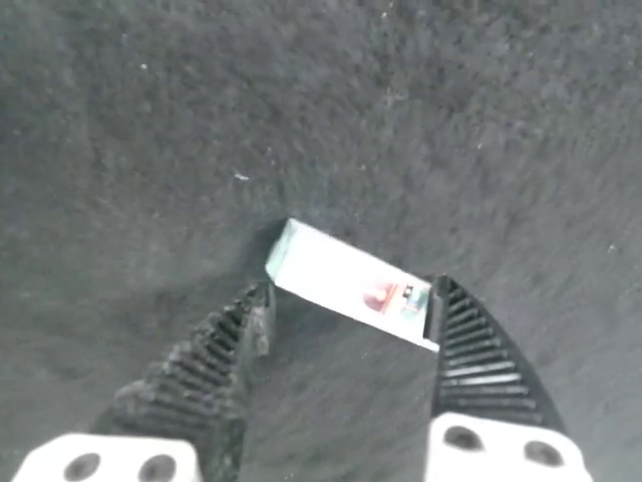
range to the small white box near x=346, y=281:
4.7 in
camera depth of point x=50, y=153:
4.4 in
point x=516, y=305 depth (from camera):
6.0 in
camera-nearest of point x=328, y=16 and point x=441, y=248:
Point x=328, y=16
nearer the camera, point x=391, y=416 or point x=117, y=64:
Point x=117, y=64
